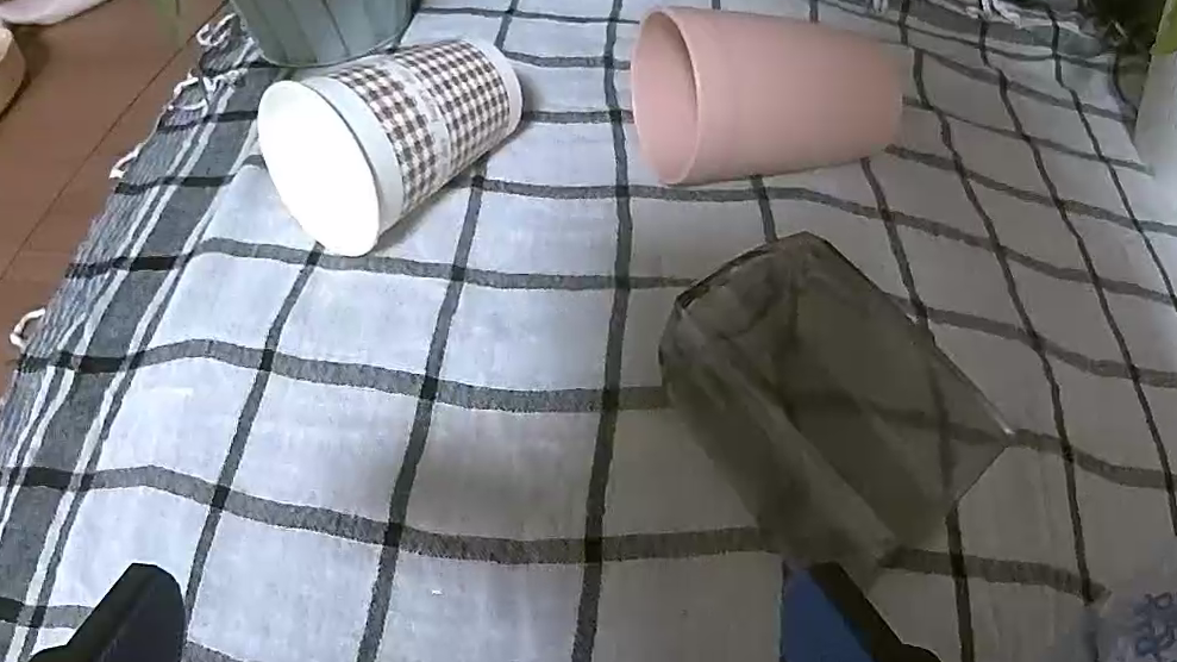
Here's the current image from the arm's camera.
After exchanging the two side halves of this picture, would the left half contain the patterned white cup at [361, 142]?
no

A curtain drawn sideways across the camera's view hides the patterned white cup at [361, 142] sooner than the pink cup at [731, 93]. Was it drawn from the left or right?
left

